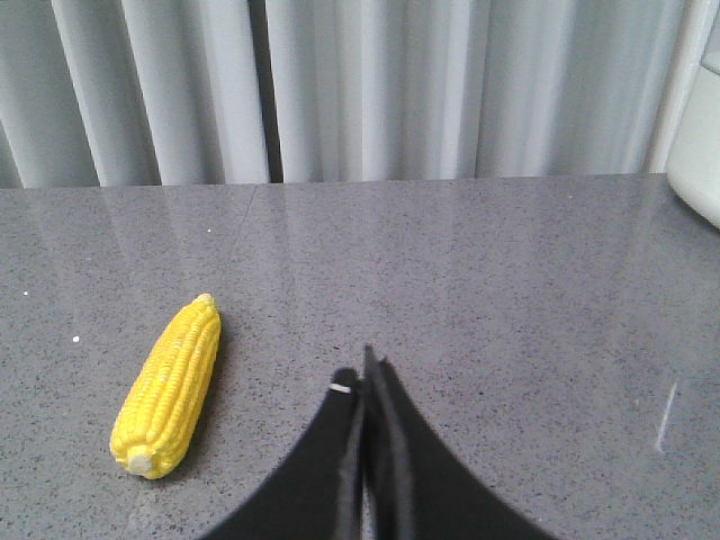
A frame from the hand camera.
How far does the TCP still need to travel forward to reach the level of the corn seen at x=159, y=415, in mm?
Counting only the direction the gripper points, the corn seen at x=159, y=415 is ahead of the jaw tips by 197 millimeters.
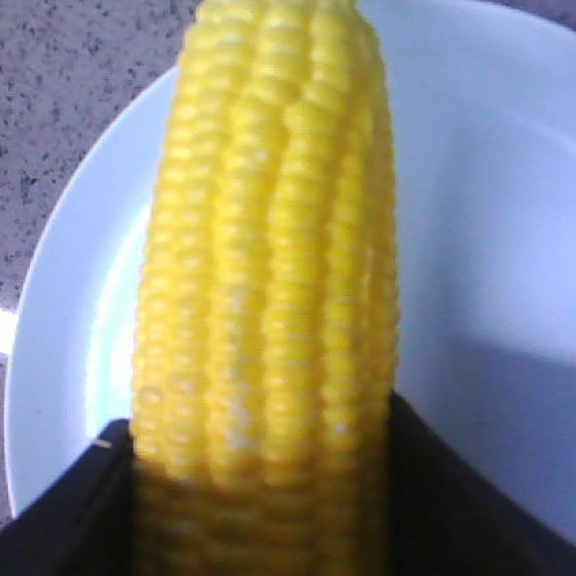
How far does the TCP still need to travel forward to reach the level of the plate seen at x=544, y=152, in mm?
Counting only the direction the gripper points, the plate seen at x=544, y=152 is ahead of the jaw tips by 34 millimeters.
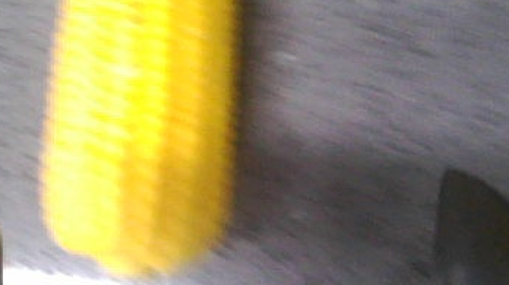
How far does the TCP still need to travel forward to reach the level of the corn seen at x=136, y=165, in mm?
Counting only the direction the gripper points, the corn seen at x=136, y=165 is ahead of the jaw tips by 61 millimeters.
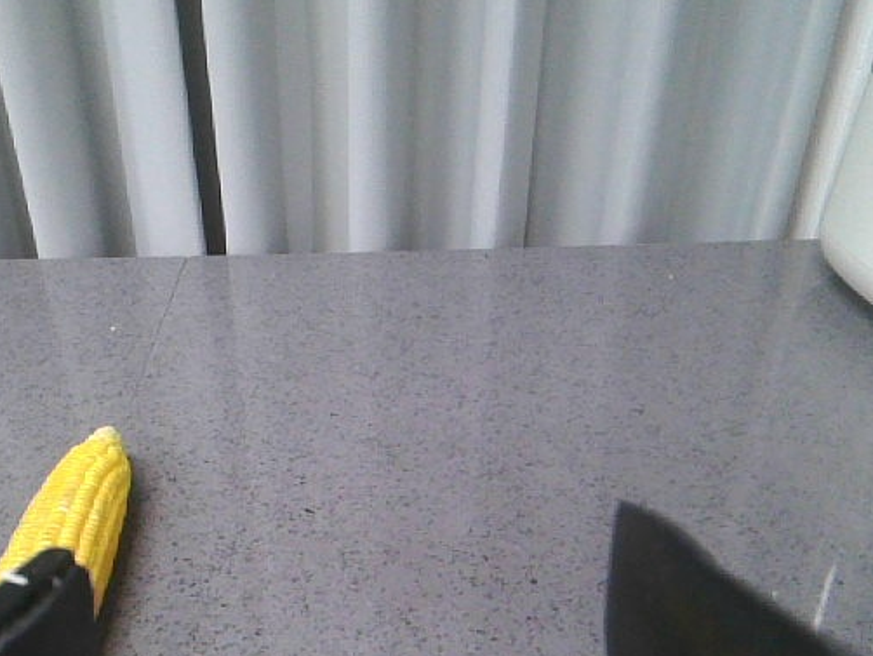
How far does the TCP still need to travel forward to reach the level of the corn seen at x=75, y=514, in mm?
Counting only the direction the gripper points, the corn seen at x=75, y=514 is ahead of the jaw tips by 259 millimeters.
